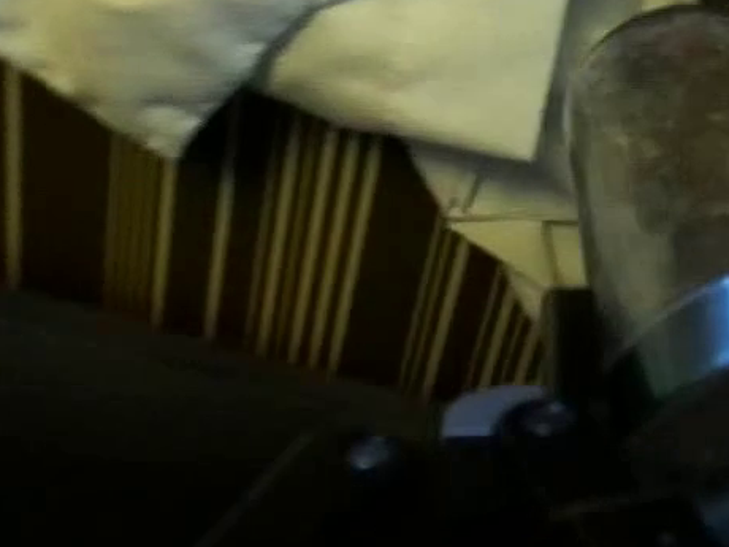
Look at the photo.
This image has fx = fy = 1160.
Prompt: camera to the spot at [290, 141] distance pls
Tell me briefly.
Response: 48.0 cm from the camera.

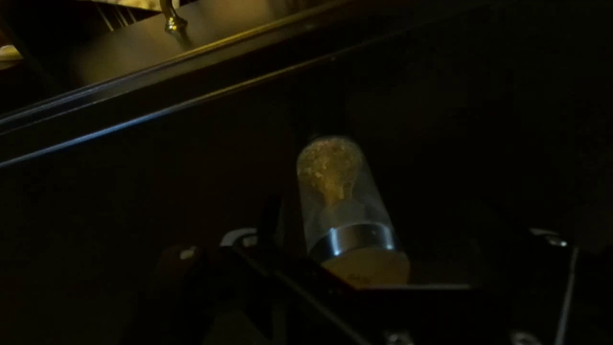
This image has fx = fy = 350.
Prompt: camera to the spot at [78, 99] distance pls
Tell me briefly.
Response: 20.3 cm from the camera.

